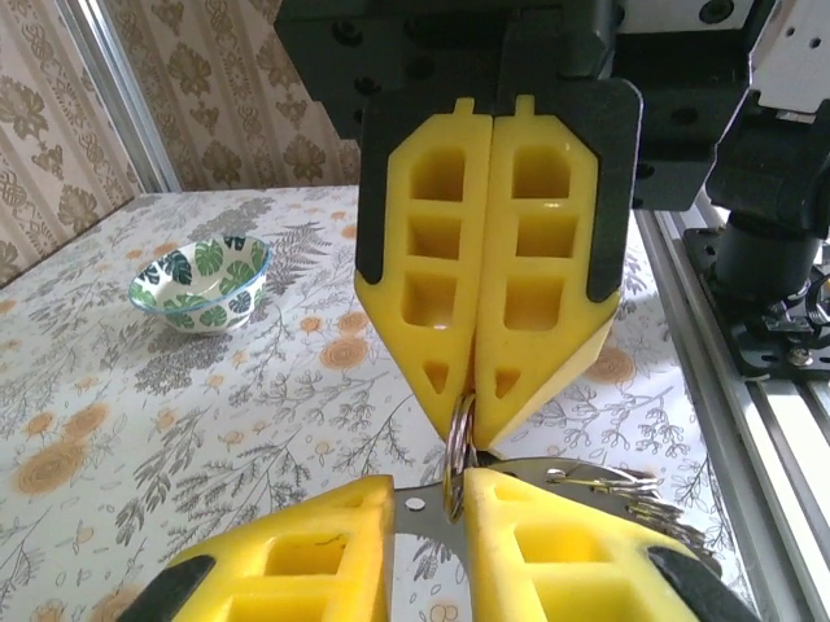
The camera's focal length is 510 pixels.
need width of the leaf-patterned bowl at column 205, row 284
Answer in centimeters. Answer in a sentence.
The leaf-patterned bowl at column 205, row 284 is approximately 11 cm in width.
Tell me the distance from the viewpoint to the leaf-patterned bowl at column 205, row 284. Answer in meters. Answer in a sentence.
The leaf-patterned bowl at column 205, row 284 sits 0.49 m from the camera.
